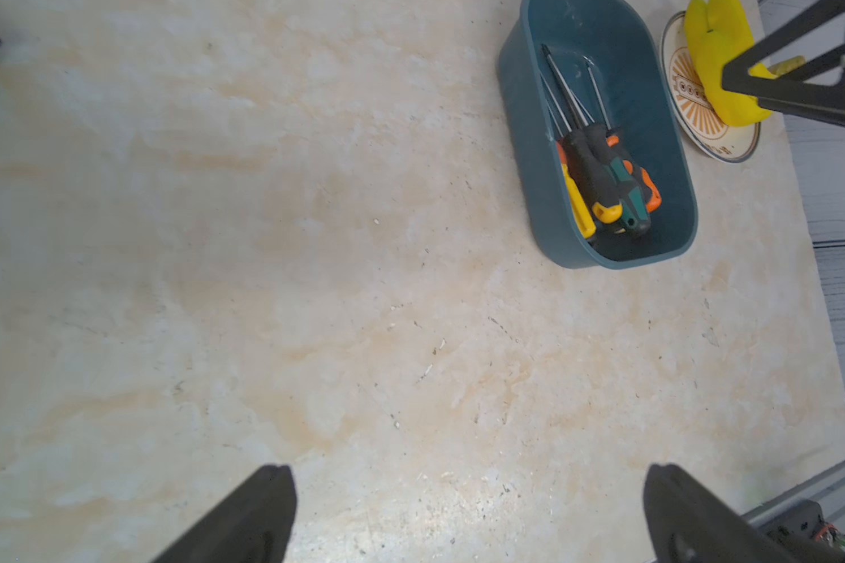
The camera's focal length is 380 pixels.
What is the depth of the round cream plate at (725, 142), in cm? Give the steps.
True span: about 18.6 cm
Edges: (662, 38), (742, 160)
Apparent span = sqrt((742 - 662)^2 + (160 - 38)^2) = 146 px
Distance from the camera = focal length * true span / apparent span = 380 * 18.6 / 146 = 48.4 cm
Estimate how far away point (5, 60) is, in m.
0.22
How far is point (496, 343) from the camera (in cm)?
31.8
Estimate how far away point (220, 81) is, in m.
0.26
